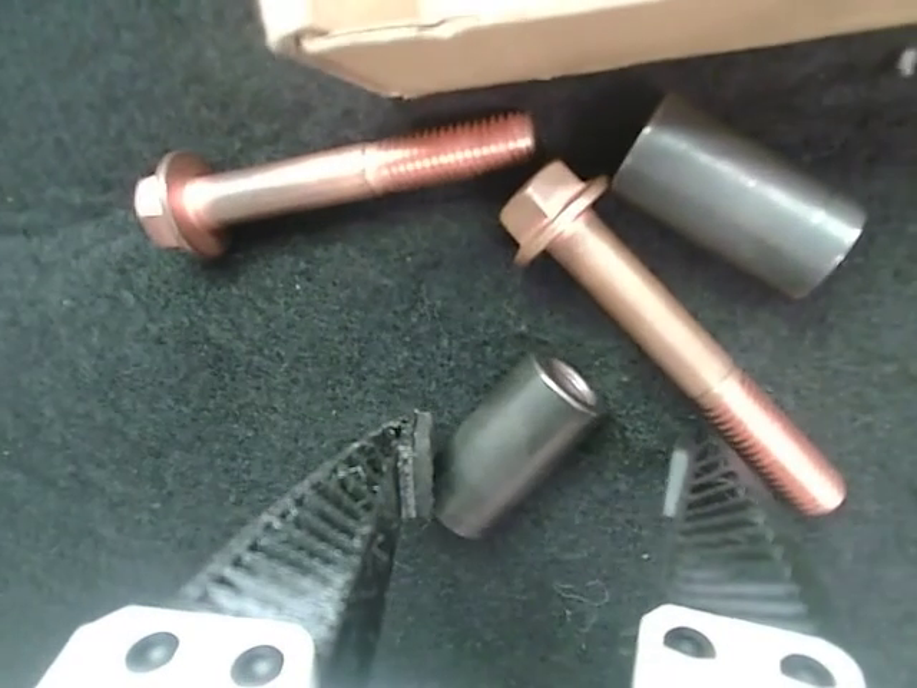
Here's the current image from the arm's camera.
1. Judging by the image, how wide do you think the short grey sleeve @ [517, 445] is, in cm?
That'd be about 1.8 centimetres.
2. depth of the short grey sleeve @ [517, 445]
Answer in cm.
About 12.0 centimetres from the camera.
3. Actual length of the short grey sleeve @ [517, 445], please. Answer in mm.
That's around 40 millimetres.
